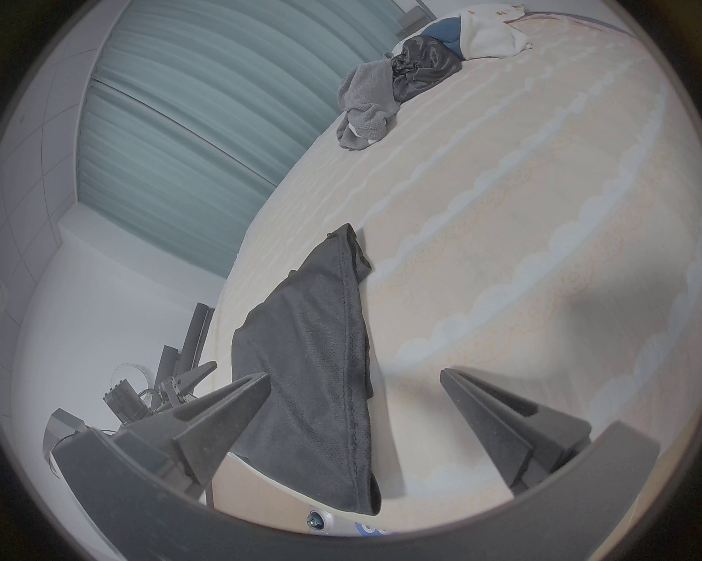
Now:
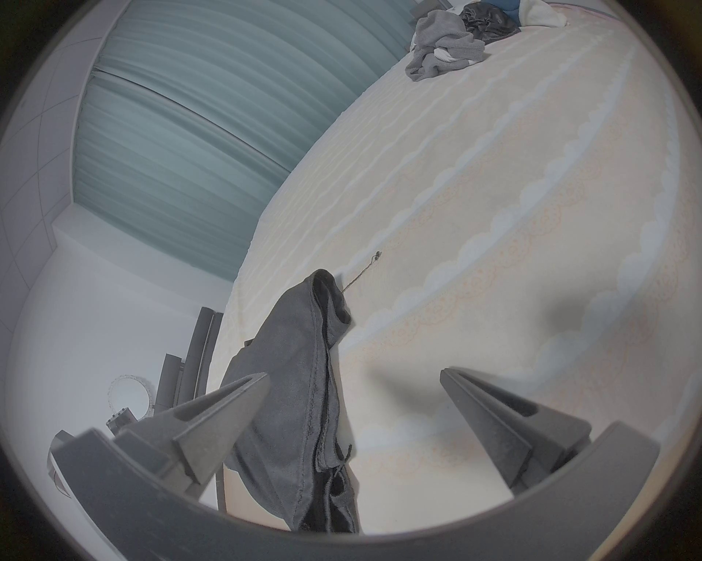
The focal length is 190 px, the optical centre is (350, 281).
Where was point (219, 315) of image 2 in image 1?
[213, 310]
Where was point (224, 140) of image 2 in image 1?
[214, 154]
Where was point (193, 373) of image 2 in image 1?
[188, 363]
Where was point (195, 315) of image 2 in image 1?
[191, 309]
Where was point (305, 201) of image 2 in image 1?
[258, 251]
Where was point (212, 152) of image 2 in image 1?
[204, 165]
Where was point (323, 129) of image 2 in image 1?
[305, 145]
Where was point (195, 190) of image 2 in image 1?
[190, 197]
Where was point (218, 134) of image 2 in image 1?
[209, 149]
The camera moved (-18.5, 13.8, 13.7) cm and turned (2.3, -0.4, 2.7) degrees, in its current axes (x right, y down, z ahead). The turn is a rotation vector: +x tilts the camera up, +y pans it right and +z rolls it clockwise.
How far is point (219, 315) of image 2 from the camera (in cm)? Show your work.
Same point in image 1: (213, 310)
Lens distortion: too large to triangulate
Depth: about 191.9 cm
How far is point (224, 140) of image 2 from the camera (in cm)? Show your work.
Same point in image 1: (214, 154)
Lens distortion: too large to triangulate
Depth: about 105.6 cm
